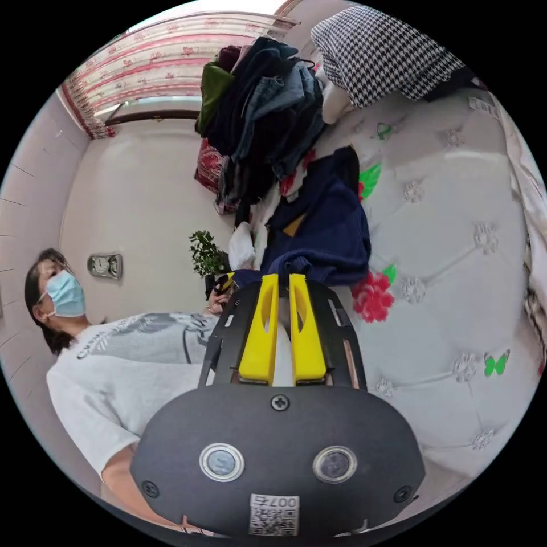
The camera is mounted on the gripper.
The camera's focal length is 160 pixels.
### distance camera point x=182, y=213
Approx. 160 cm

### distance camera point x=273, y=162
Approx. 53 cm

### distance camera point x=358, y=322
Approx. 25 cm

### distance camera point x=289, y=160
Approx. 53 cm

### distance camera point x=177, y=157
Approx. 146 cm

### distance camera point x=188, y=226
Approx. 164 cm

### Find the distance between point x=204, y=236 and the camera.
Approx. 127 cm

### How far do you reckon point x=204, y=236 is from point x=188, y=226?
Approx. 59 cm

